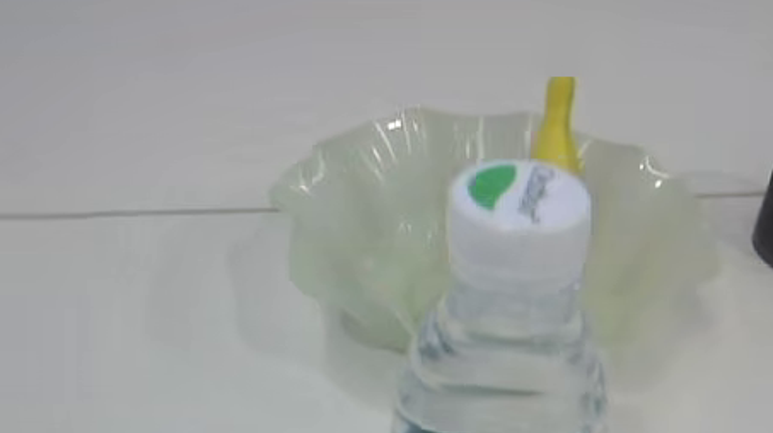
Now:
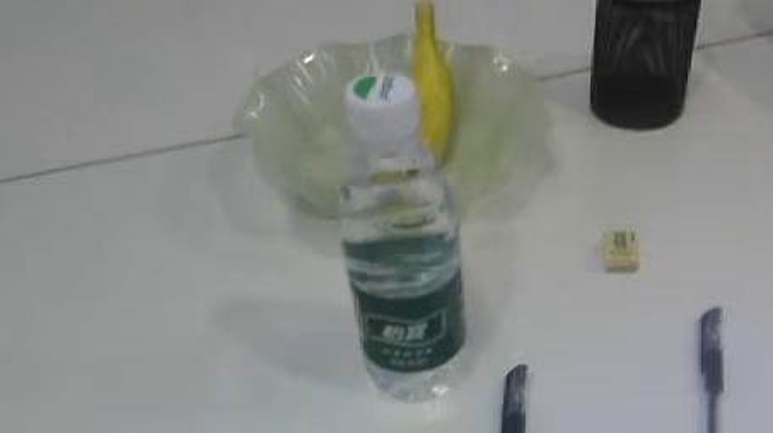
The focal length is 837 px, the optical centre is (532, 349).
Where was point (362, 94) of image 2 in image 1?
[485, 199]
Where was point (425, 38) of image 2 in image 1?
[557, 125]
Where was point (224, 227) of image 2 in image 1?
[232, 341]
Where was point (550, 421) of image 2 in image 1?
out of view
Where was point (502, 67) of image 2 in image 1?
[654, 181]
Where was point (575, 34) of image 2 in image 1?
[732, 150]
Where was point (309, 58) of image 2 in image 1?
[395, 124]
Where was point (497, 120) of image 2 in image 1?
[635, 246]
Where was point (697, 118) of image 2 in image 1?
out of view
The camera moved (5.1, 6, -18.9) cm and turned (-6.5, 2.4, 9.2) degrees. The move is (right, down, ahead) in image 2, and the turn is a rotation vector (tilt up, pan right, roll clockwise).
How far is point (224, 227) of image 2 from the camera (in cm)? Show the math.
Match in image 1: (232, 341)
Lens distortion: small
With the camera's turn undone = (232, 341) rotated by (6.5, -2.4, -9.2) degrees = (185, 297)
Shift in y = 297 - 227 = 70 px
Pixels from centre = 297 - 349 = -52 px
Depth = (focal length * move down - pixels from centre * move ahead) / shift = (837 * 6 - (-52) * (-18.9)) / 70 = (5022 - 982.8) / 70 = 4039.2 / 70 = 57.7 cm
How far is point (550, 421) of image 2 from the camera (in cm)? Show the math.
Match in image 1: out of view, so can't triangulate
Depth by eye ~ 46.9 cm
